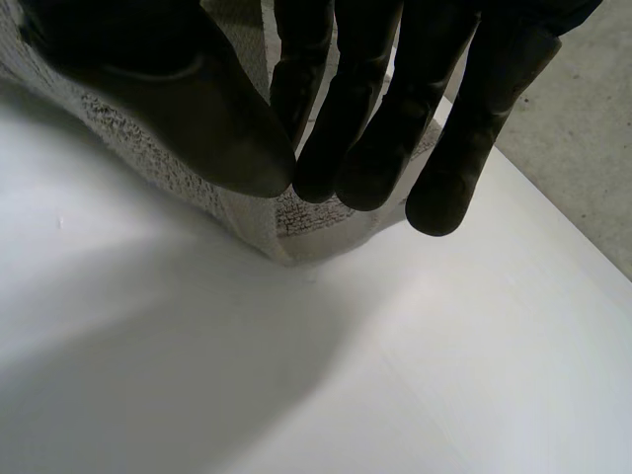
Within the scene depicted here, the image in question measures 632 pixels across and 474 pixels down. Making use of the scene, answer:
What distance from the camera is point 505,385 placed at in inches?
8.68

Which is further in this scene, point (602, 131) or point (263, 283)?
point (602, 131)

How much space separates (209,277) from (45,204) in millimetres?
70

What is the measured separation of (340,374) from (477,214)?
276mm

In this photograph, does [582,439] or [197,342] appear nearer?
[197,342]

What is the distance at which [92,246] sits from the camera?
14.9 cm

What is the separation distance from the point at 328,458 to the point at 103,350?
0.087 meters

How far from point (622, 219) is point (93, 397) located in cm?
67.1

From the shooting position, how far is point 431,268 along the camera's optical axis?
0.258 m

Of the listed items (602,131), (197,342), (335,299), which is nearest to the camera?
(197,342)

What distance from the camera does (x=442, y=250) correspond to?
0.284 meters

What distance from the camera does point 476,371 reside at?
0.215 m

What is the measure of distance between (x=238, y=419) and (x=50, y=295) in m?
0.077

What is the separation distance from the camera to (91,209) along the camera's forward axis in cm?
15.9

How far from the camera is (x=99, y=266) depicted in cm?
14.6

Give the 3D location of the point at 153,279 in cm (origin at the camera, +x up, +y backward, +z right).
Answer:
(-1.8, -15.1, -6.2)

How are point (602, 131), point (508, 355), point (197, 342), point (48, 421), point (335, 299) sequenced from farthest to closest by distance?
point (602, 131) > point (508, 355) > point (335, 299) > point (197, 342) > point (48, 421)

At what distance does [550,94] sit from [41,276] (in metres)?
0.663

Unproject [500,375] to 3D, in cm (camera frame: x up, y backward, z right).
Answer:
(-8.2, -22.4, 10.9)

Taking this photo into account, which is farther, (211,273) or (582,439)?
(582,439)

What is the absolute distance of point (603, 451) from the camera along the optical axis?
23.2 centimetres

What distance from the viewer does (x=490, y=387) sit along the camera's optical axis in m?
0.212

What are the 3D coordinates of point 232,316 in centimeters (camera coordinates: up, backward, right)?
(-3.3, -15.6, -3.2)
